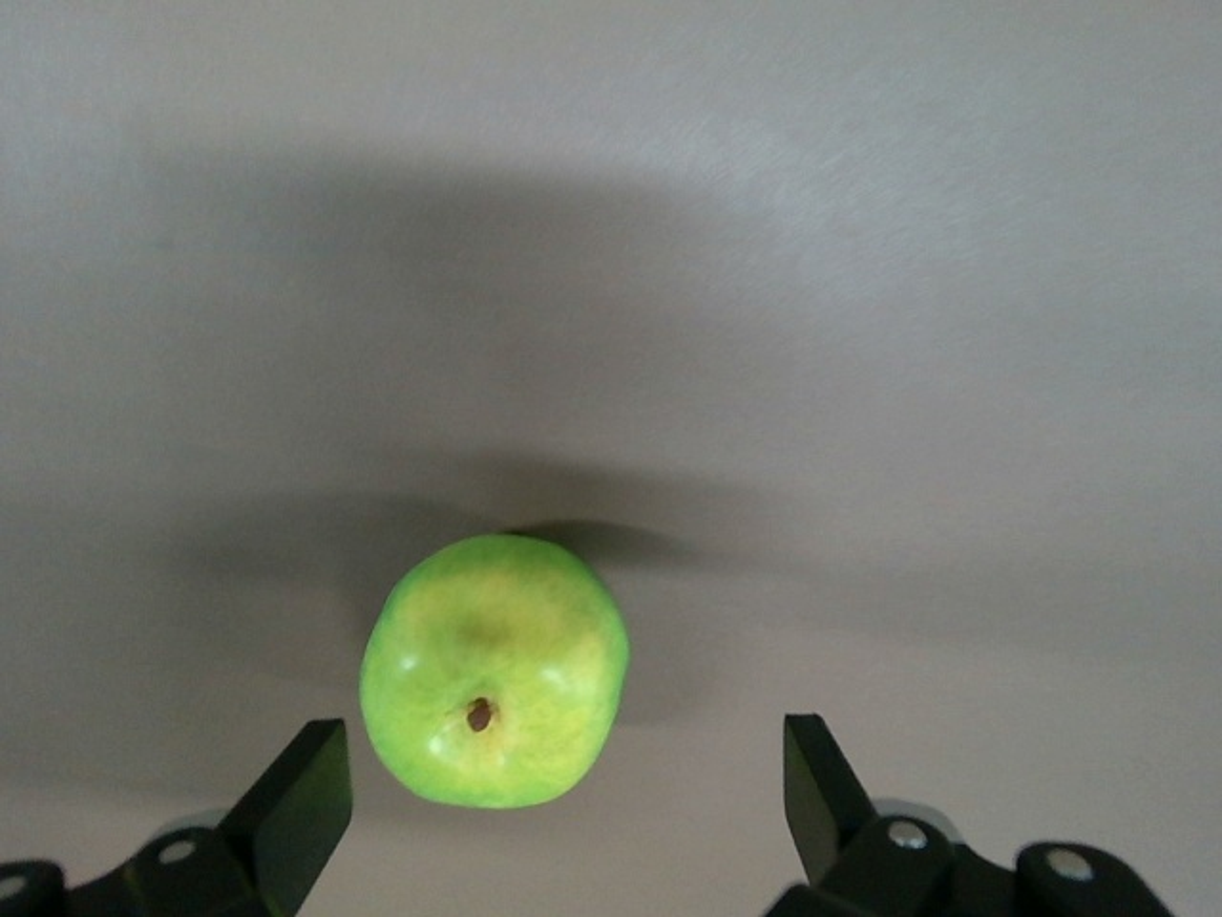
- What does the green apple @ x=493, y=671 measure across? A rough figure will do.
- Approximately 3in.
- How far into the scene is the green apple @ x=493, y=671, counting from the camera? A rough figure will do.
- Around 8in.
